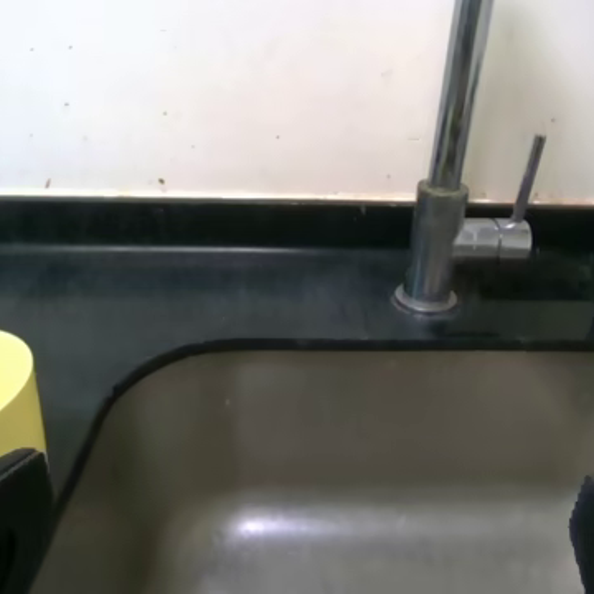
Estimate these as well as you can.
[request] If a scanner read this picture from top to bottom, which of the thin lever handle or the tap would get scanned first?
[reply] the thin lever handle
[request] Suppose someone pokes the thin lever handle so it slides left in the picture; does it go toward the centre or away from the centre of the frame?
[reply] toward the centre
